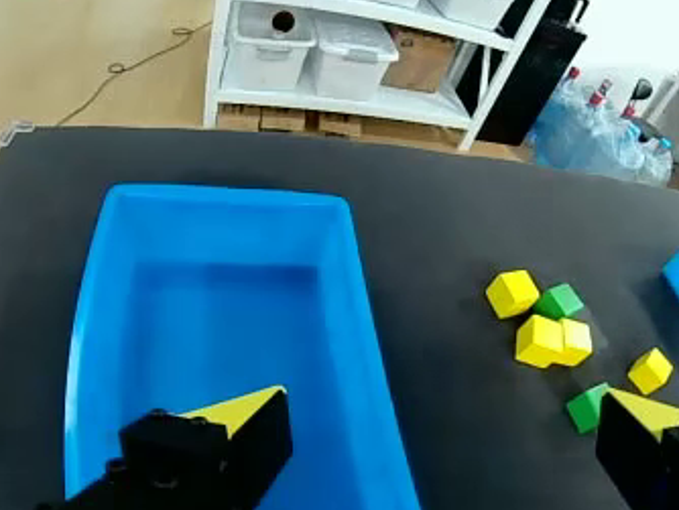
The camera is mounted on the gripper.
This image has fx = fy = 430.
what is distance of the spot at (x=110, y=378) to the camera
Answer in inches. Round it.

That's 9 in.

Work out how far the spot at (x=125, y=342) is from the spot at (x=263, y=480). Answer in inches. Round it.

That's roughly 8 in.

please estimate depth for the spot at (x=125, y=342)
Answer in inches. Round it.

It's about 10 in away.

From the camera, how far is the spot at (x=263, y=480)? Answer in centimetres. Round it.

Roughly 10 cm.

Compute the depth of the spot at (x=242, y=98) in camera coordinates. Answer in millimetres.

Its depth is about 1464 mm.

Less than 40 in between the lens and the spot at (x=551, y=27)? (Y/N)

N.

